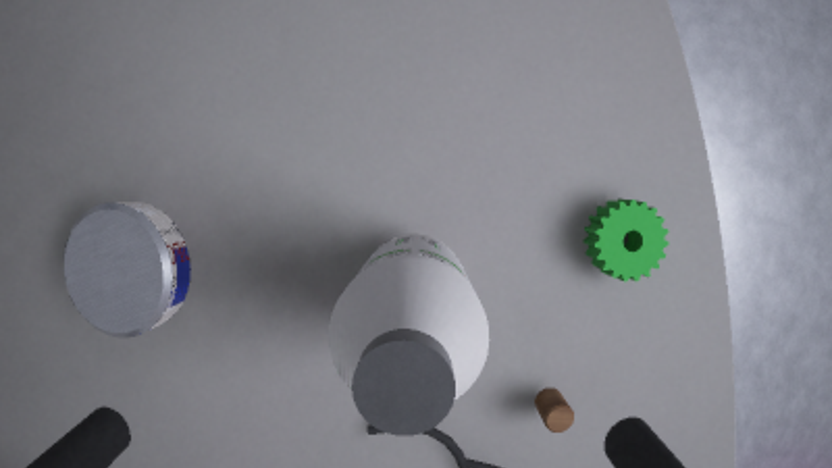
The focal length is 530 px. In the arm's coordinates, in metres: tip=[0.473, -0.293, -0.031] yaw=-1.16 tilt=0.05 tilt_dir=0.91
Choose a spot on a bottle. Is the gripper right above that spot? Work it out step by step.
Bottle: at (408, 360)
Going straight down, the gripper lands at: (378, 369)
Gap right in the picture ≈ 0.009 m
Gap up in the picture ≈ 0.003 m
Picture right, in the arm's axes = (cos(yaw), sin(yaw)) = (cos(-1.16), sin(-1.16)) = (0.399, -0.917)
Picture up, in the arm's axes = (-sin(yaw), cos(yaw)) = (0.917, 0.399)
Move = gap right · picture right + gap up · picture up = 0.009 · (0.399, -0.917) + 0.003 · (0.917, 0.399) = (0.006, -0.007) m
Goal = tip + move = (0.473, -0.293) + (0.006, -0.007) = (0.479, -0.300) m
Distance to move = √(0.006² + (-0.007)²) = 0.009 m
Lined up (within 0.02 m)? 0.009 < 0.02, so yes
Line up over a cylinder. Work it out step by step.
Cylinder: at (554, 410)
Going straight down, the gripper lands at: (378, 369)
Gap right in the picture ≈ 0.090 m
Gap up in the picture ≈ -0.076 m
Picture right, in the arm's axes = (cos(yaw), sin(yaw)) = (cos(-1.16), sin(-1.16)) = (0.399, -0.917)
Picture up, in the arm's axes = (-sin(yaw), cos(yaw)) = (0.917, 0.399)
Move = gap right · picture right + gap up · picture up = 0.090 · (0.399, -0.917) + (-0.076) · (0.917, 0.399) = (-0.034, -0.113) m
Goal = tip + move = (0.473, -0.293) + (-0.034, -0.113) = (0.439, -0.406) m
Distance to move = √((-0.034)² + (-0.113)²) = 0.118 m
Lined up before moving (within 0.02 m)? 0.118 ≥ 0.02, so no
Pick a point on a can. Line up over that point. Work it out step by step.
Can: at (125, 267)
Going straight down, the gripper lands at: (378, 369)
Gap right in the picture ≈ -0.166 m
Gap up in the picture ≈ 0.007 m
Picture right, in the arm's axes = (cos(yaw), sin(yaw)) = (cos(-1.16), sin(-1.16)) = (0.399, -0.917)
Picture up, in the arm's axes = (-sin(yaw), cos(yaw)) = (0.917, 0.399)
Move = gap right · picture right + gap up · picture up = -0.166 · (0.399, -0.917) + 0.007 · (0.917, 0.399) = (-0.060, 0.155) m
Goal = tip + move = (0.473, -0.293) + (-0.060, 0.155) = (0.413, -0.138) m
Distance to move = √((-0.060)² + 0.155²) = 0.166 m
Lined up before moving (within 0.02 m)? 0.166 ≥ 0.02, so no
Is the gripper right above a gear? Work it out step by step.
Gear: at (639, 240)
Going straight down, the gripper lands at: (378, 369)
Gap right in the picture ≈ 0.142 m
Gap up in the picture ≈ 0.022 m
Picture right, in the arm's axes = (cos(yaw), sin(yaw)) = (cos(-1.16), sin(-1.16)) = (0.399, -0.917)
Picture up, in the arm's axes = (-sin(yaw), cos(yaw)) = (0.917, 0.399)
Move = gap right · picture right + gap up · picture up = 0.142 · (0.399, -0.917) + 0.022 · (0.917, 0.399) = (0.077, -0.121) m
Goal = tip + move = (0.473, -0.293) + (0.077, -0.121) = (0.550, -0.414) m
Distance to move = √(0.077² + (-0.121)²) = 0.143 m
Lined up (within 0.02 m)? 0.143 ≥ 0.02, so no
